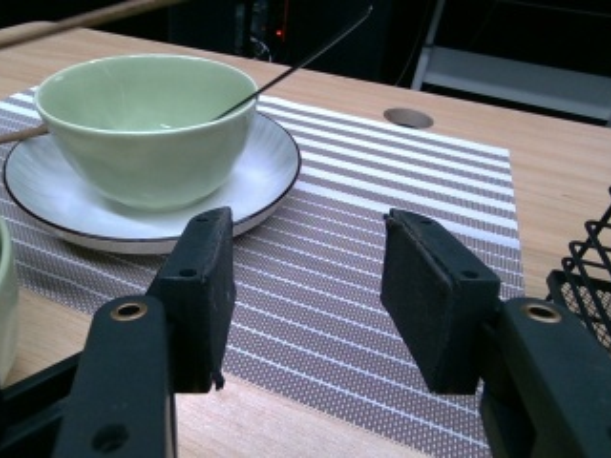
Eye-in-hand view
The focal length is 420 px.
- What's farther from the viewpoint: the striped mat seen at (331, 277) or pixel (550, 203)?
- Pixel (550, 203) is more distant.
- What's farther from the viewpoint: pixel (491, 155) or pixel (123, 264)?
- Pixel (491, 155) is more distant.
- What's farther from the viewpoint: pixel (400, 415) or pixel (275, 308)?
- Pixel (275, 308) is more distant.
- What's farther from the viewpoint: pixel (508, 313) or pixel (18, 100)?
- Pixel (18, 100) is more distant.
